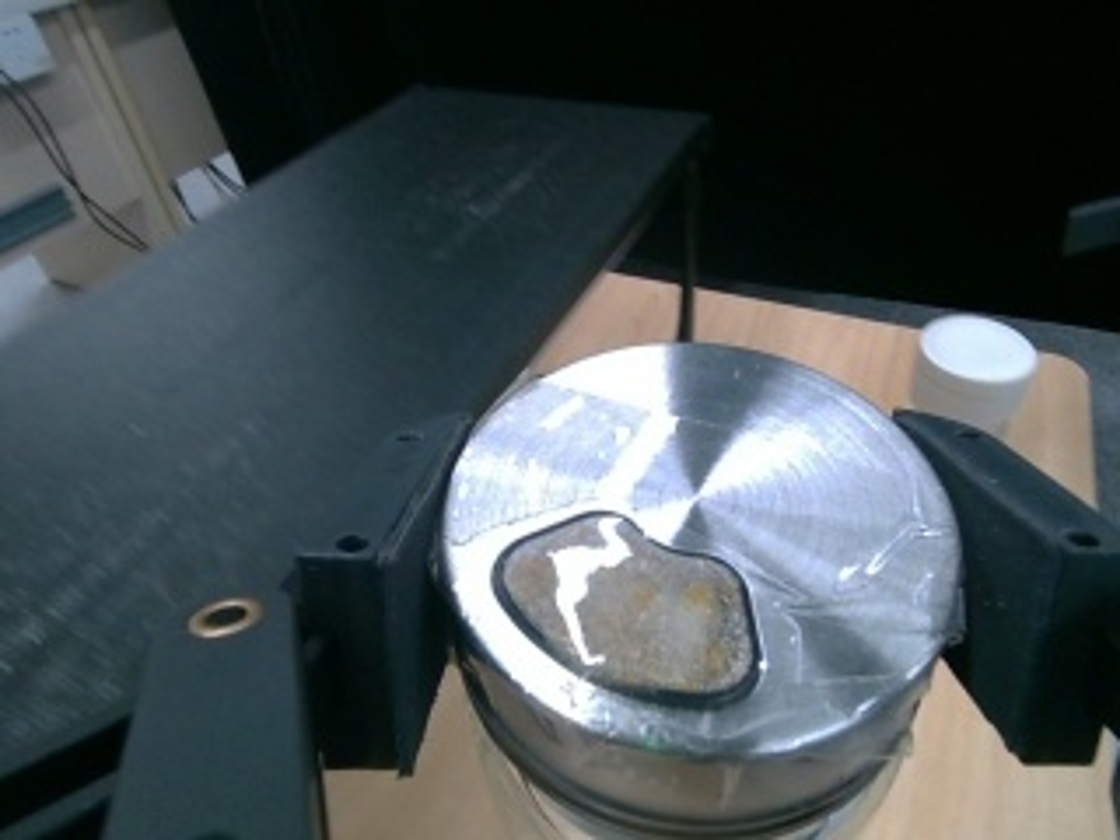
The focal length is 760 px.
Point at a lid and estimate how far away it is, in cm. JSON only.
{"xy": [698, 572], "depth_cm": 7.7}
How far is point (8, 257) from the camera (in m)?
1.430
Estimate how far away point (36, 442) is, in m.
0.304
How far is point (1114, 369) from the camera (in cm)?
175.5
